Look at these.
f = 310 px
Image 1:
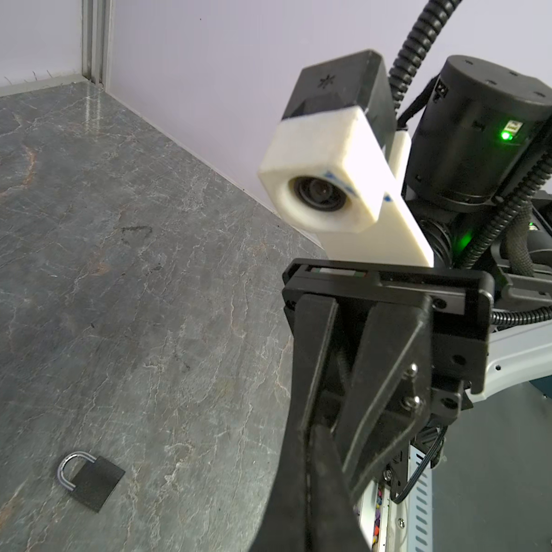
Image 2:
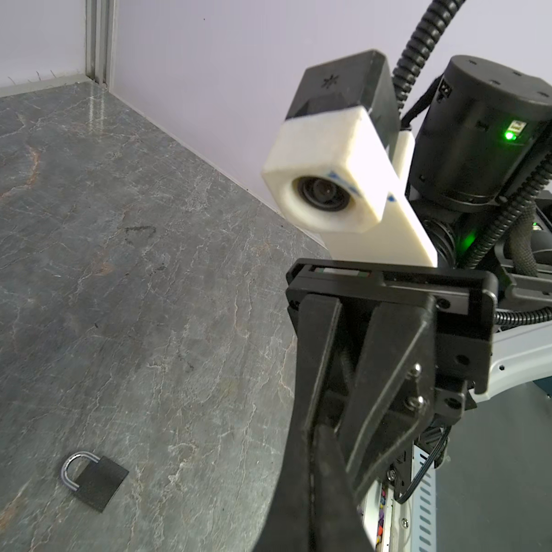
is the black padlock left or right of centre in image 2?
left
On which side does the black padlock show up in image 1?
left
